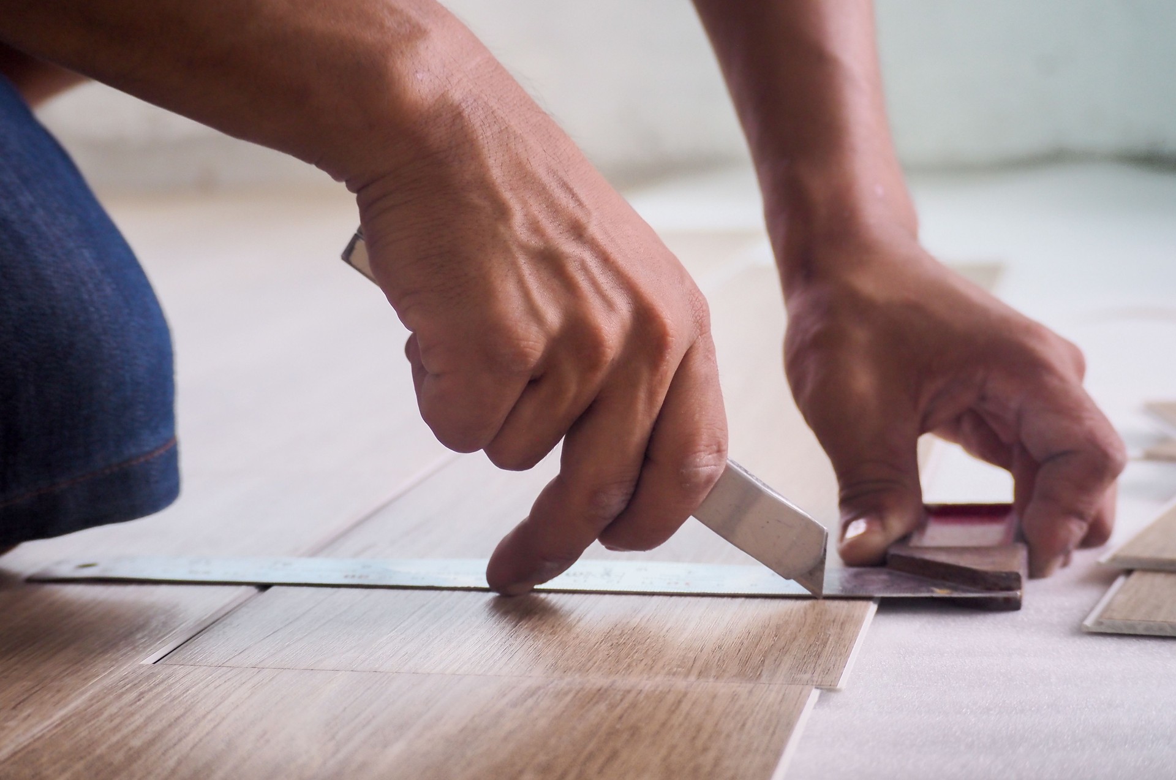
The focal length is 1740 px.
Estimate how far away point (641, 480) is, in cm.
47.4
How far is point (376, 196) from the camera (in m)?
0.455
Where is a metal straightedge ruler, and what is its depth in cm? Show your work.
Location: (471, 578)
Opposite edges: (27, 578), (1001, 592)
Apparent size = √((1001 - 27)² + (592 - 578)²) = 974 px
Actual size ≈ 31.0 cm
Depth = focal length · actual size / apparent size = 1740 · 31.0 / 974 = 55.4 cm
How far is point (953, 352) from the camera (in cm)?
57.4
